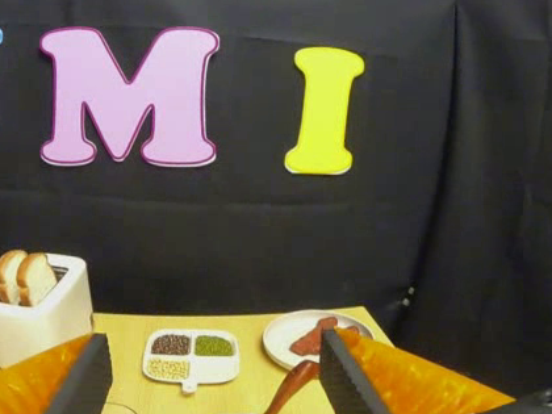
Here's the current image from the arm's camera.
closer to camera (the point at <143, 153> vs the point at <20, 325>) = point at <20, 325>
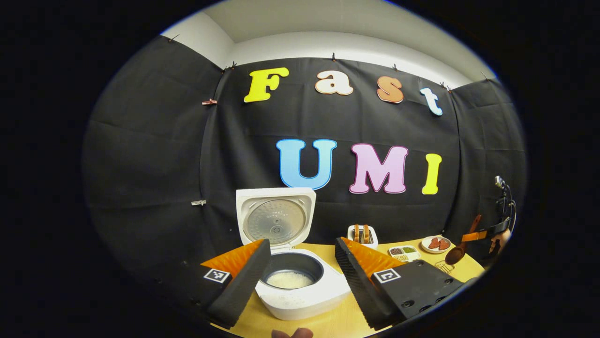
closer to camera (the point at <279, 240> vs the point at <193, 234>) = point at <279, 240>
